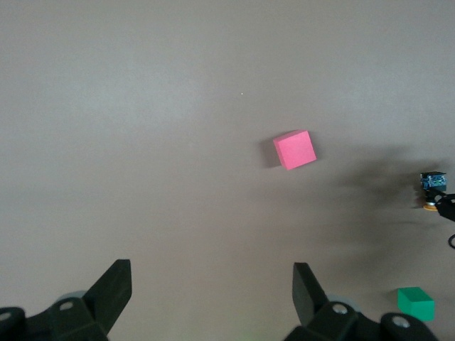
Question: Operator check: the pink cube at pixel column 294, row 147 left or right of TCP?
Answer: right

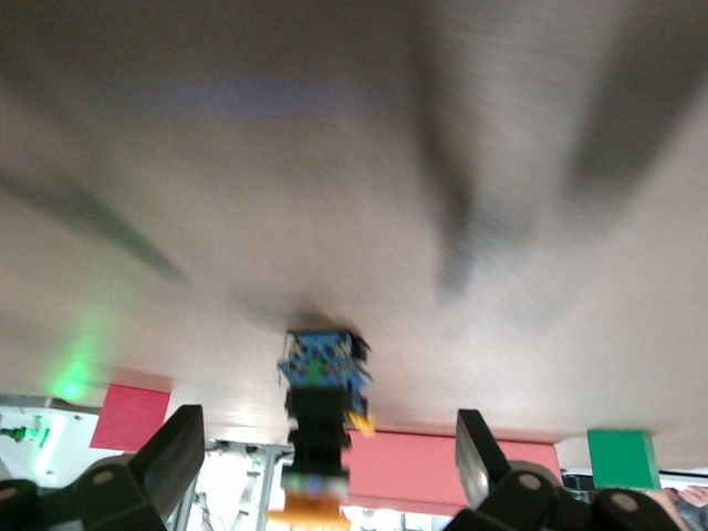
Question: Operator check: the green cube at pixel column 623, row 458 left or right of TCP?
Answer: right

